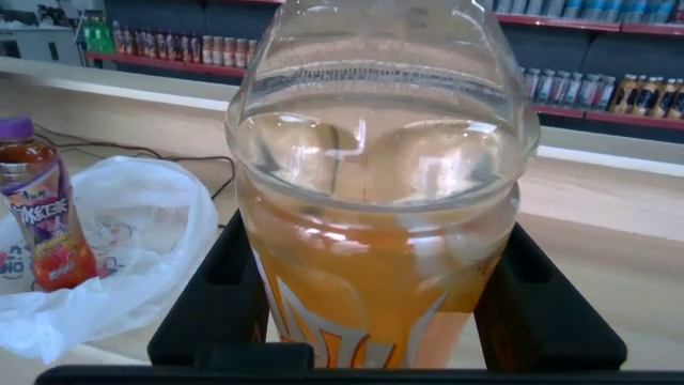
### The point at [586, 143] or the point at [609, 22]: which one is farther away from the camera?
the point at [609, 22]

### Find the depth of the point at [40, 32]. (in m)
3.94 m

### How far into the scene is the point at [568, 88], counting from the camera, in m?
1.77 m

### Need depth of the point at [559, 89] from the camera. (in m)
1.78 m

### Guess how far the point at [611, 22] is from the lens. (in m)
1.70 m

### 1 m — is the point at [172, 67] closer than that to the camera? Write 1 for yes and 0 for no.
0

